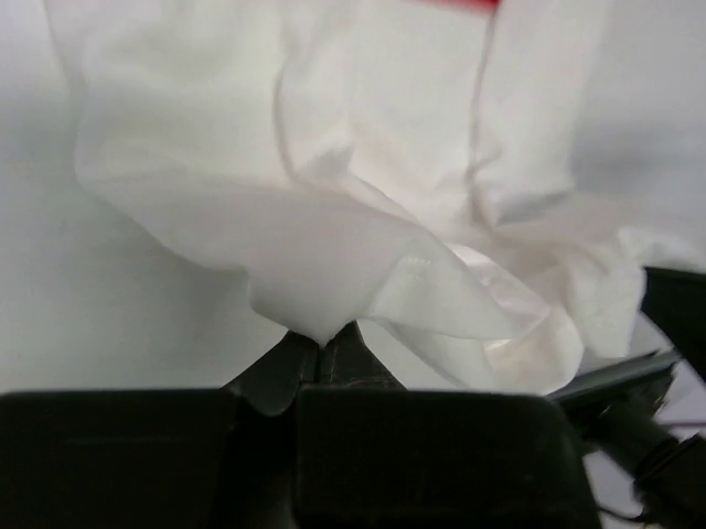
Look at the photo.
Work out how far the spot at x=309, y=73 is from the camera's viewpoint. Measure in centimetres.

Looks like 19.1cm.

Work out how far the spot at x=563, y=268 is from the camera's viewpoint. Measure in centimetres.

Looks like 19.2cm.

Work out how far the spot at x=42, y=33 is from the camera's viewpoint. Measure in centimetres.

Looks like 15.1cm.

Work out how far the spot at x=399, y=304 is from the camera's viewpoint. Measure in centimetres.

Looks like 16.1cm.

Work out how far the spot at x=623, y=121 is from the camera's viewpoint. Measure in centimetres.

Looks like 28.0cm.

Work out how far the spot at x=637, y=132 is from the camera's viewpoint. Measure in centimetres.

Looks like 29.0cm.

